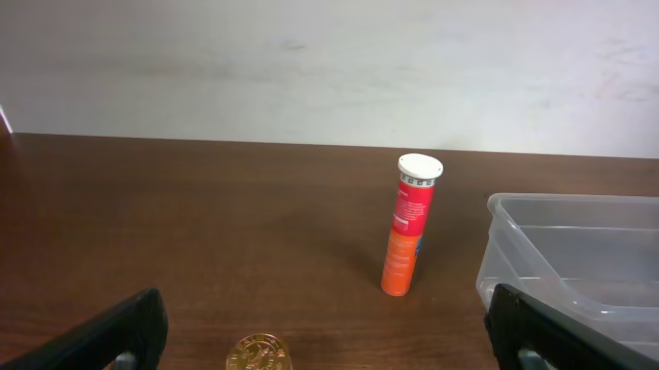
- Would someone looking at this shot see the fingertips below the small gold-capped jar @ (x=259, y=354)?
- no
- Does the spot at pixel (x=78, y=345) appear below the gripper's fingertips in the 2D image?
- yes
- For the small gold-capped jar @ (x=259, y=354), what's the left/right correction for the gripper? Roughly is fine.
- left: 5 centimetres
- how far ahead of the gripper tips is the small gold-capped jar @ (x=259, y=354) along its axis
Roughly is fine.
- 10 centimetres
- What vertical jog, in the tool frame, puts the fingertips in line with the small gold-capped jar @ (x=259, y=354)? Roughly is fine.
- down: 16 centimetres
